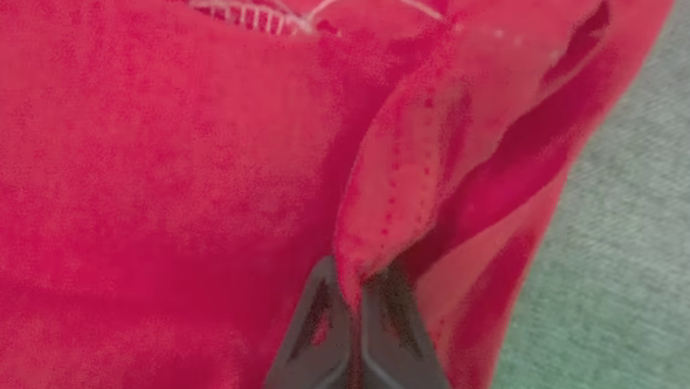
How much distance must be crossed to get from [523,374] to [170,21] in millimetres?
93

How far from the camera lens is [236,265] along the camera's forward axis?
10.4cm

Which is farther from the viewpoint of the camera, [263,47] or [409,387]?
[263,47]

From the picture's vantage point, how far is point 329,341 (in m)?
0.08

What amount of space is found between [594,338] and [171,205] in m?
0.08

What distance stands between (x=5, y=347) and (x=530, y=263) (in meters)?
0.10

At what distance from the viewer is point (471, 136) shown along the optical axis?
0.317 feet

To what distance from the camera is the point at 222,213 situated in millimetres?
104

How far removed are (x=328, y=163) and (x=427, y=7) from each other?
0.03 metres

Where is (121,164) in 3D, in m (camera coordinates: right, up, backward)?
(-0.041, 0.006, -0.106)

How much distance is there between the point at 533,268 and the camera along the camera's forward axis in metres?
0.11

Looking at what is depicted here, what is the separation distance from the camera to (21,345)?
103 mm

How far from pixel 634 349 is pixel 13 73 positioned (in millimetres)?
127

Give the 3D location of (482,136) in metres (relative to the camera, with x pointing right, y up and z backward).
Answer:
(0.023, 0.010, -0.097)

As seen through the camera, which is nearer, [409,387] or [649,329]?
[409,387]

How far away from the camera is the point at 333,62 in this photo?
10.7 centimetres

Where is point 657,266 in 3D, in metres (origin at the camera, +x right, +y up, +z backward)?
(0.058, -0.013, -0.108)

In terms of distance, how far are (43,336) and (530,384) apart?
88mm

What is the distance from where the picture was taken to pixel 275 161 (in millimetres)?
105

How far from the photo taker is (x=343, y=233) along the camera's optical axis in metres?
0.09
